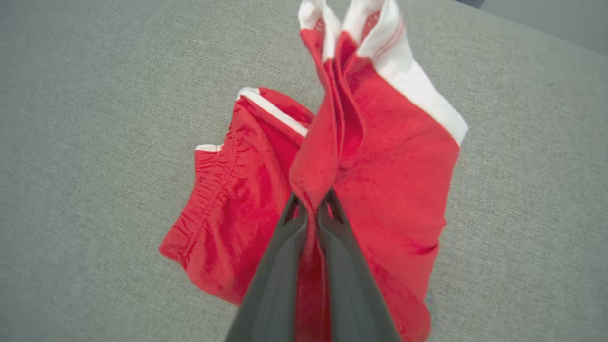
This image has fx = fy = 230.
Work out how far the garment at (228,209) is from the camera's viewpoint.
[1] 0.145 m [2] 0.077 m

[1]

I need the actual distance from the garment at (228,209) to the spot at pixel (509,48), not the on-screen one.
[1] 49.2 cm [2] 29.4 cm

[2]

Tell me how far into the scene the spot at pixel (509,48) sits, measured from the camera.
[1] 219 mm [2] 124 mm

[1]

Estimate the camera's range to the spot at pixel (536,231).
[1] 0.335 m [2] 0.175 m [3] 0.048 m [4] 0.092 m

[2]

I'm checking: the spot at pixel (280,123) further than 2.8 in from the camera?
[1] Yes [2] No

[1]

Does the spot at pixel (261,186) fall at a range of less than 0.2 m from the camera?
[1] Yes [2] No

[1]

